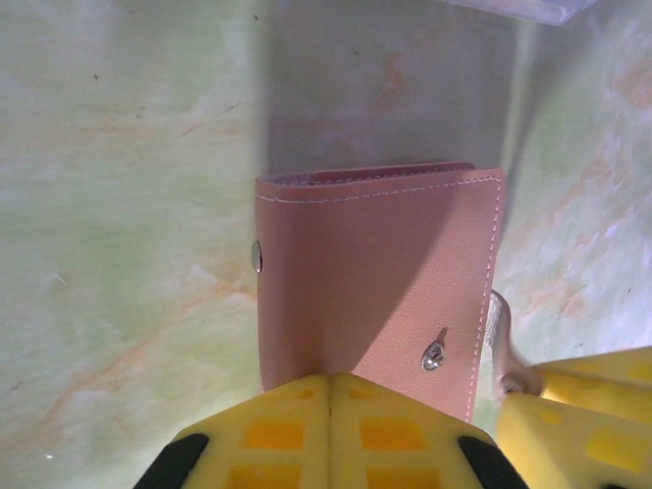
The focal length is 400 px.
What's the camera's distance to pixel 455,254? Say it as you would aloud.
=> Eleven centimetres.
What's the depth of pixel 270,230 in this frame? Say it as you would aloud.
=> Eight centimetres.
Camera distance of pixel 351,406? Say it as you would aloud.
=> Seven centimetres.
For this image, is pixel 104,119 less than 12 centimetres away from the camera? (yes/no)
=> Yes.
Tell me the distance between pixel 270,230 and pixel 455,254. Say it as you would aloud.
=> Five centimetres.
